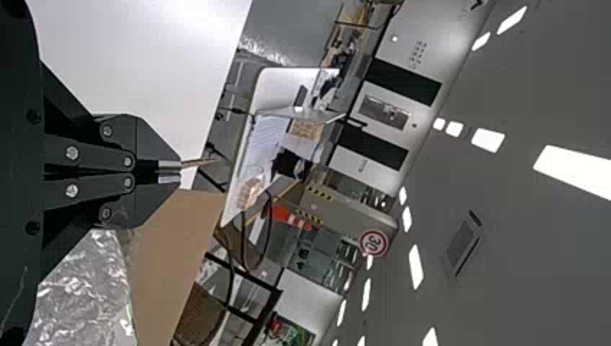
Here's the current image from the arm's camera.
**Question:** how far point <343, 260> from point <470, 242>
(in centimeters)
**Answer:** Roughly 690 cm.

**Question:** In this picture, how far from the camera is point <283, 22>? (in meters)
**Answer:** Approximately 2.85 m.

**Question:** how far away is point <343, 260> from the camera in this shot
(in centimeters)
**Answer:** Roughly 1039 cm.

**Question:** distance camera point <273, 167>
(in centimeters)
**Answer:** The depth is 144 cm.

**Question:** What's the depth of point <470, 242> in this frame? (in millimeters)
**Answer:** About 3852 mm.

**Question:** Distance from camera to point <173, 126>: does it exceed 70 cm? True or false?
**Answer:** false

